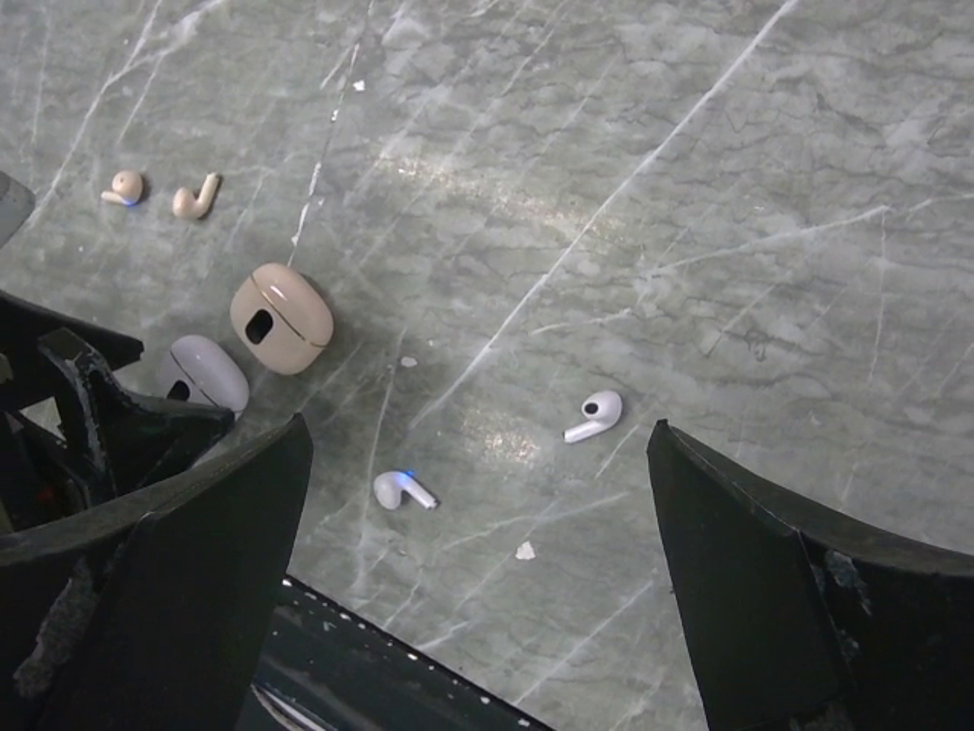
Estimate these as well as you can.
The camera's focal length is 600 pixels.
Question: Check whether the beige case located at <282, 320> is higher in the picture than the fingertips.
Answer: Yes.

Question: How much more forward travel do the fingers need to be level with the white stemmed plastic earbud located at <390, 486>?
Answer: About 6 centimetres.

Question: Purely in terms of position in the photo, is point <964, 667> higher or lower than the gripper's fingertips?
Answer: Lower.

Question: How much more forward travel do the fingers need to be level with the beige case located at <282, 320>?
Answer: About 12 centimetres.

